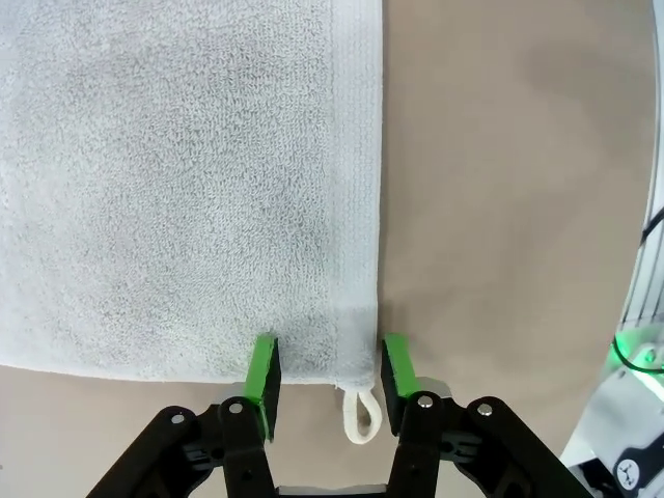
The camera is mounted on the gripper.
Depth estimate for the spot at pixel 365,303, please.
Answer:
6.0 inches
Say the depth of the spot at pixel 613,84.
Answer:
4.7 inches
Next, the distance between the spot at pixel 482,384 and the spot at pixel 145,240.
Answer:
6.7 inches
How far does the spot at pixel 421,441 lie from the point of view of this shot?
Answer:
3.4 inches
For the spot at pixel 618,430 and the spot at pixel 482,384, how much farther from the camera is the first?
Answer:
4.8 inches
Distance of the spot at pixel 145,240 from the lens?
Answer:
5.5 inches
